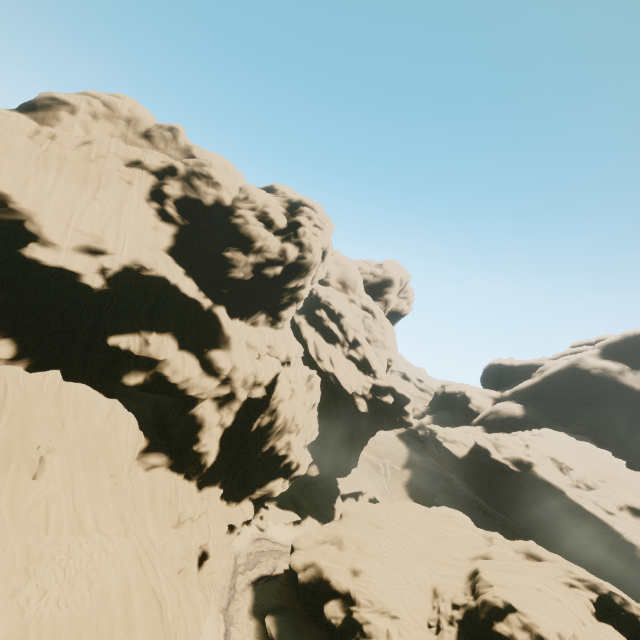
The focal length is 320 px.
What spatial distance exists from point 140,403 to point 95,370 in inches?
178

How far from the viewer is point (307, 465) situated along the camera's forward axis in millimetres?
43344

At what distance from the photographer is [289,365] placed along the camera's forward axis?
37281 mm

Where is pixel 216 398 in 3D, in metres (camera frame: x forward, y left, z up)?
(28.67, 9.27, -7.03)

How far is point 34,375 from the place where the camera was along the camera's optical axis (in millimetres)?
19406

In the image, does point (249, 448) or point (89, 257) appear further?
point (249, 448)

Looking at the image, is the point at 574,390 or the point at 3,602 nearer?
the point at 3,602

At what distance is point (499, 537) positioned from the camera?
2736 centimetres

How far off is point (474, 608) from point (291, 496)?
30.4 meters

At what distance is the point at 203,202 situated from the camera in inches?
1383

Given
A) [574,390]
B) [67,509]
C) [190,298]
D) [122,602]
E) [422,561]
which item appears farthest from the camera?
[574,390]

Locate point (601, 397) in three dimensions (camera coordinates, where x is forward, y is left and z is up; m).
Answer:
(71.88, -63.23, -17.41)

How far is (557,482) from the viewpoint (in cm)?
4656

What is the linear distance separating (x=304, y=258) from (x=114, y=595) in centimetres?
3063

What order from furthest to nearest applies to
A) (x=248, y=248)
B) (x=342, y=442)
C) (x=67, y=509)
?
1. (x=342, y=442)
2. (x=248, y=248)
3. (x=67, y=509)

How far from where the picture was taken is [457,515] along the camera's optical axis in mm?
30969

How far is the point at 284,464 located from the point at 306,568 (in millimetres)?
11188

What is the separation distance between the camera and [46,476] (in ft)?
50.8

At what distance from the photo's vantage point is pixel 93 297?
26359 mm

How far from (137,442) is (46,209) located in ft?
61.2

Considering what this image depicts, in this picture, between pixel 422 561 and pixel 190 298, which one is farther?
pixel 190 298

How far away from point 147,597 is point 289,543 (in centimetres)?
2790

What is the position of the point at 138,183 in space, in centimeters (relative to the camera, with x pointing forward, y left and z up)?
(3206, 1819, 1368)
